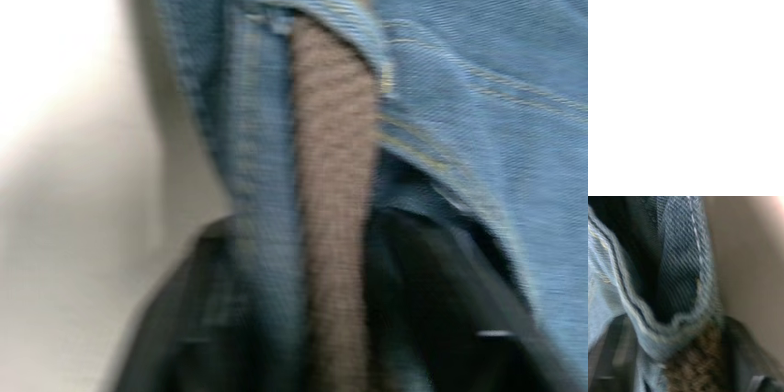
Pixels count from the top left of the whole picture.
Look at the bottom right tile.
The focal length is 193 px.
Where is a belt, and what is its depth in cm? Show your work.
Pixel: (698, 391)
Edge pixels: (668, 390), (727, 375)
Span in pixels = √((727 - 668)² + (390 - 375)²) = 61 px
Physical span ≈ 2.1 cm
Depth = focal length · physical span / span in pixels = 193 · 2.1 / 61 = 6.6 cm
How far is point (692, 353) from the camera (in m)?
0.063
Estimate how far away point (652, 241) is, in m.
0.089
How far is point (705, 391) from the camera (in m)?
0.063
